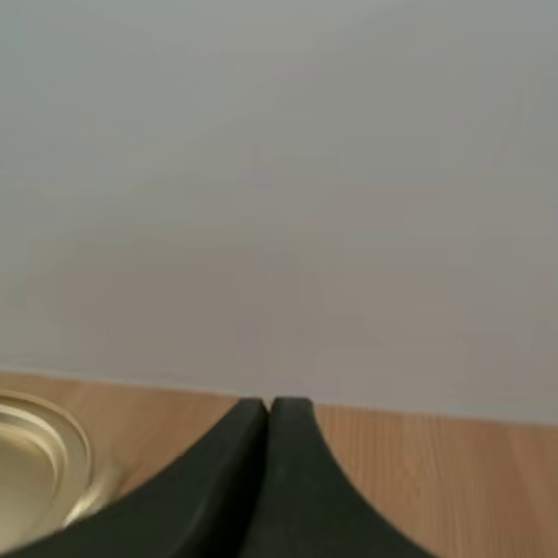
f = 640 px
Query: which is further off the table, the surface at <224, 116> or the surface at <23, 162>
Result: The surface at <224, 116> is higher.
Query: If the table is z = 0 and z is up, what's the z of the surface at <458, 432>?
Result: It's 0.0 centimeters up.
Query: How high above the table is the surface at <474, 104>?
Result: It's 24.4 centimeters up.
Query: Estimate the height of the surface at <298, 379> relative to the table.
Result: Its height is 1.9 centimeters.
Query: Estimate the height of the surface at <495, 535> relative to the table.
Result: Its height is 0.0 centimeters.
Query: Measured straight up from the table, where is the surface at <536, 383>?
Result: It's 3.5 centimeters up.
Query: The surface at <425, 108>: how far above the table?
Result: It's 23.9 centimeters up.
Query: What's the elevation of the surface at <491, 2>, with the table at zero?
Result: Its height is 31.0 centimeters.
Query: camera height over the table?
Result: The camera is at 27.6 centimeters.
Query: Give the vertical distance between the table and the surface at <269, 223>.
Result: It's 14.7 centimeters up.
